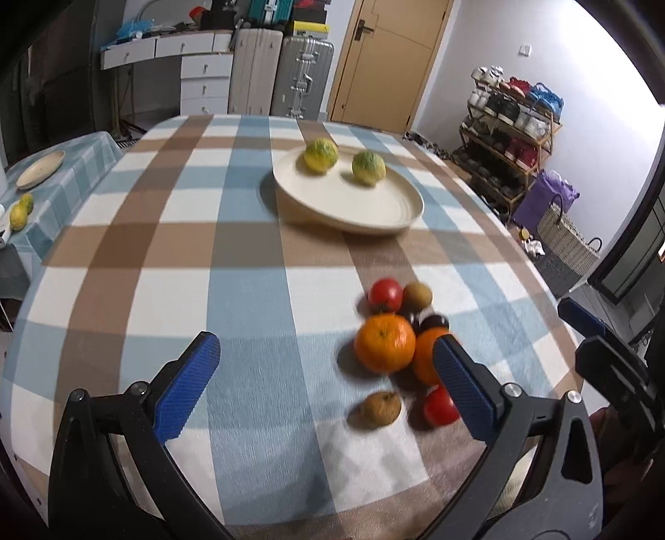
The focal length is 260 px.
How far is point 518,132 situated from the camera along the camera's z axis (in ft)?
4.437

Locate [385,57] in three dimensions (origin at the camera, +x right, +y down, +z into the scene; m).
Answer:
(0.690, -2.337, 2.188)

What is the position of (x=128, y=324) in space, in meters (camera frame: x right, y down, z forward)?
(-0.174, 0.056, 0.171)

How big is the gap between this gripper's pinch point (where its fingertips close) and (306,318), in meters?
0.097

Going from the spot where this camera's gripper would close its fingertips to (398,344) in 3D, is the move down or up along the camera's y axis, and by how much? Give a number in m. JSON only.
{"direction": "down", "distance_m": 0.028}

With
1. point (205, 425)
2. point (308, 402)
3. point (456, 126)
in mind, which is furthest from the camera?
point (456, 126)

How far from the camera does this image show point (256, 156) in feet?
1.395

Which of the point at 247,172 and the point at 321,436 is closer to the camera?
the point at 321,436

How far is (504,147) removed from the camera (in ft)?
4.971

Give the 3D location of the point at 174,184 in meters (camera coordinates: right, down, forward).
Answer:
(-0.224, -0.113, 0.321)

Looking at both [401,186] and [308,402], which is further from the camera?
[401,186]

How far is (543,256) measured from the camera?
2.816 ft

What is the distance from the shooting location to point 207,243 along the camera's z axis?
0.851 ft

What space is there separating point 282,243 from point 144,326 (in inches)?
6.74

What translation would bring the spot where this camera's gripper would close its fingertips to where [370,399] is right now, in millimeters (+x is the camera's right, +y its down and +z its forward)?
(32, 65, 32)

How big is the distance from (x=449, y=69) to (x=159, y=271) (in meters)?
3.481

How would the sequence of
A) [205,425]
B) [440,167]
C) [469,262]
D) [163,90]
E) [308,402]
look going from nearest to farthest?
[205,425], [308,402], [469,262], [440,167], [163,90]

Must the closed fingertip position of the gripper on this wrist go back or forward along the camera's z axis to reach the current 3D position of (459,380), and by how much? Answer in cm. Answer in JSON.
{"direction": "back", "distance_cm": 5.2}

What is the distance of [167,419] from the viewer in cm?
5.6

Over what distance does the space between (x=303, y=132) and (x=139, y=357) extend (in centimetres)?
58.0

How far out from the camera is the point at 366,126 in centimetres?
288.4

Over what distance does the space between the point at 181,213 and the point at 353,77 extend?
2933 mm

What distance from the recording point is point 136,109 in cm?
158.0

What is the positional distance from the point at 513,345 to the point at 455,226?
0.235 meters

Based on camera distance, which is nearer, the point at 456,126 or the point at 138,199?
the point at 138,199

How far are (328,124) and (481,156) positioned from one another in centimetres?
189.6

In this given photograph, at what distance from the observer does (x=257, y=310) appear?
0.218 meters
